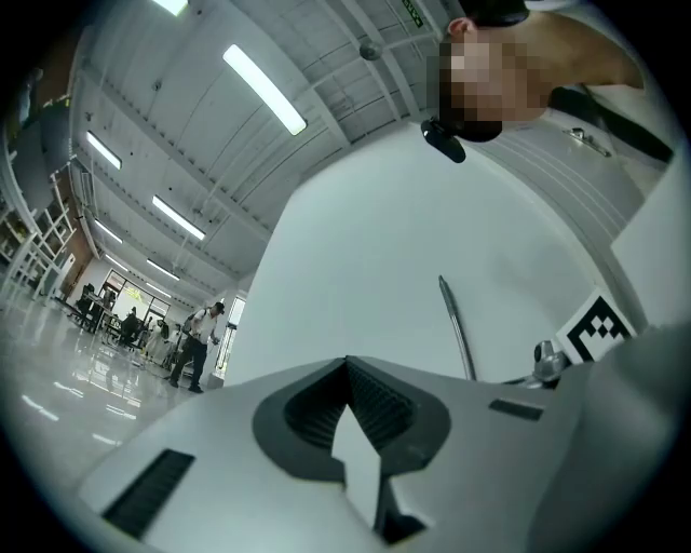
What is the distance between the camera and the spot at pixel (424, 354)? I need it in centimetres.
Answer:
roughly 32.4 cm
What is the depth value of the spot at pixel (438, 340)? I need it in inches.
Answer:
roughly 12.7 in
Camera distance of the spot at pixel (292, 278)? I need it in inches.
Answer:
roughly 31.0 in
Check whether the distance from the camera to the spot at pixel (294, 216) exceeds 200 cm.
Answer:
no
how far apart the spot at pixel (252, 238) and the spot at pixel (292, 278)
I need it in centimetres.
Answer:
roughly 326.3 cm
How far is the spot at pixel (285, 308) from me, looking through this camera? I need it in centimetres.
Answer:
roughly 68.8 cm
